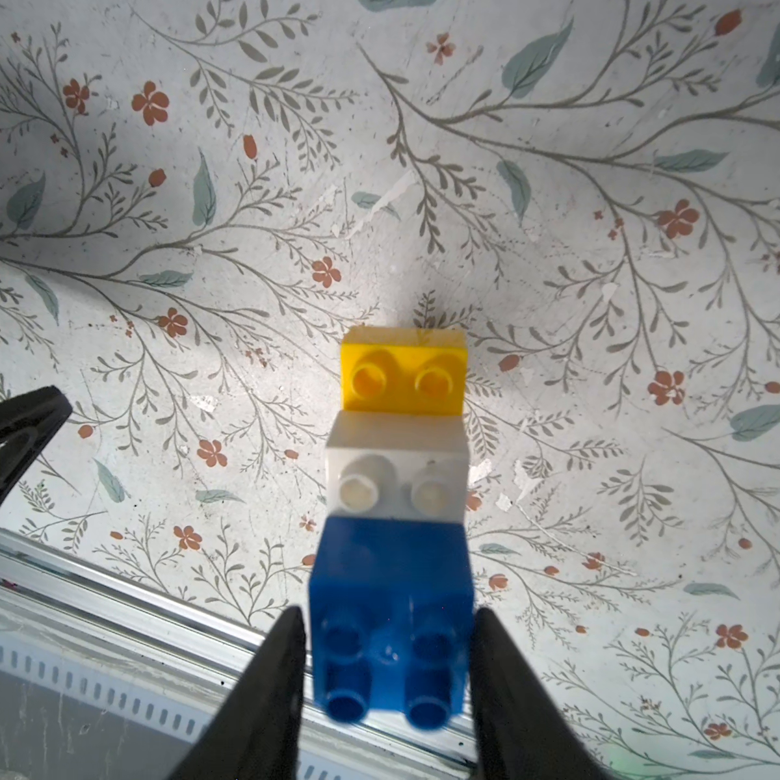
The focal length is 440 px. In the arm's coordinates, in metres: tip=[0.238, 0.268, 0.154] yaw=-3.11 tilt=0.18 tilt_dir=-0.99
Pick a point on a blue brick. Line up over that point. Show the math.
Blue brick: pixel (382, 648)
Spot straight below the gripper: (394, 632)
Gap right in the picture ≈ -0.002 m
Gap up in the picture ≈ 0.003 m
Picture right, in the arm's axes = (cos(yaw), sin(yaw)) = (cos(-3.11), sin(-3.11)) = (-1.000, -0.032)
Picture up, in the arm's axes = (-sin(yaw), cos(yaw)) = (0.032, -1.000)
Move = gap right × picture right + gap up × picture up = -0.002 × (-1.000, -0.032) + 0.003 × (0.032, -1.000) = (0.002, -0.003) m
Target = tip + move = (0.238, 0.268) + (0.002, -0.003) = (0.240, 0.265) m
Length of the move = √(0.002² + (-0.003)²) = 0.004 m
Already lined up (within 0.02 m)? 0.004 < 0.02, so yes
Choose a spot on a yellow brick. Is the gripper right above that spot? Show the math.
Yellow brick: pixel (404, 366)
Spot straight below the gripper: (394, 632)
Gap right in the picture ≈ -0.002 m
Gap up in the picture ≈ 0.044 m
Picture right, in the arm's axes = (cos(yaw), sin(yaw)) = (cos(-3.11), sin(-3.11)) = (-1.000, -0.032)
Picture up, in the arm's axes = (-sin(yaw), cos(yaw)) = (0.032, -1.000)
Move = gap right × picture right + gap up × picture up = -0.002 × (-1.000, -0.032) + 0.044 × (0.032, -1.000) = (0.003, -0.044) m
Target = tip + move = (0.238, 0.268) + (0.003, -0.044) = (0.241, 0.224) m
Length of the move = √(0.003² + (-0.044)²) = 0.044 m
Lined up (within 0.02 m)? 0.044 ≥ 0.02, so no
